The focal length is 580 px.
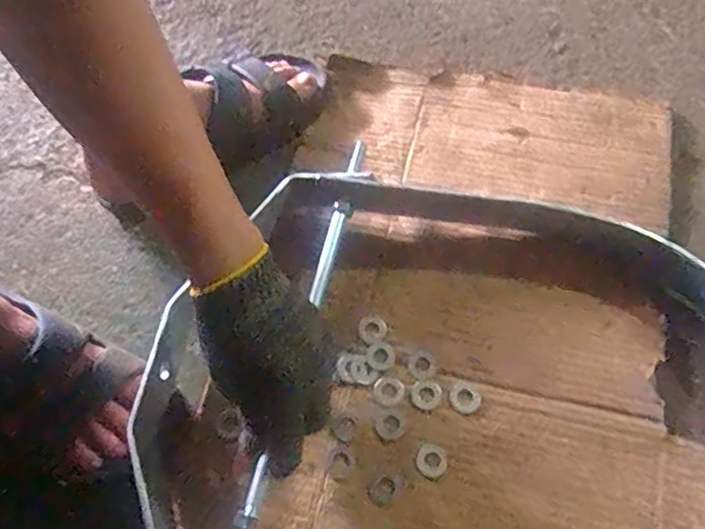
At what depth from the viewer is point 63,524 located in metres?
0.45

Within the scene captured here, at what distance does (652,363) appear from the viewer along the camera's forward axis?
0.49 meters

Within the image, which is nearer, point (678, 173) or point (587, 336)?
point (587, 336)

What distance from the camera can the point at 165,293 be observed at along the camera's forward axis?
56.3 cm

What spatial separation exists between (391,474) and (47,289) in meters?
0.38

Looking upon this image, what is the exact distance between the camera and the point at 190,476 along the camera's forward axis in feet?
1.55

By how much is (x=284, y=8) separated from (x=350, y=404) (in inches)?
19.92

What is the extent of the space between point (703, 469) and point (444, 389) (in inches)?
8.08

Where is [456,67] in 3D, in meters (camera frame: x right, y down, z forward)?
(0.117, -0.221, 0.653)

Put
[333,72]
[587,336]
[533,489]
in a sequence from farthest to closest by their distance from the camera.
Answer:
[333,72] → [587,336] → [533,489]

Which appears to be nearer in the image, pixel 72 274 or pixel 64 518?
pixel 64 518

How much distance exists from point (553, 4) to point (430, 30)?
15.1cm

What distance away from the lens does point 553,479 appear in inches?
17.87

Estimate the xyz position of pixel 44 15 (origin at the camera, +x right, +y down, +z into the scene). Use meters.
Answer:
(-0.174, -0.141, 0.329)

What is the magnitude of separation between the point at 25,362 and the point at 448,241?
0.38 meters

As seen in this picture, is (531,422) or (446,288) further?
(446,288)

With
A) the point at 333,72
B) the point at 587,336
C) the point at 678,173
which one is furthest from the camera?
the point at 333,72

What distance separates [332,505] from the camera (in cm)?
45.3

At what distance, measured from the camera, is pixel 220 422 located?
49.5cm

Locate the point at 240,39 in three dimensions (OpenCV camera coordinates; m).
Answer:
(-0.137, -0.276, 0.711)

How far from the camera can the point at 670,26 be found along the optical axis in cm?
67.6

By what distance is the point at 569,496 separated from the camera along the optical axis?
448 mm

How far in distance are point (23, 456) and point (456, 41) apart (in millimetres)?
603
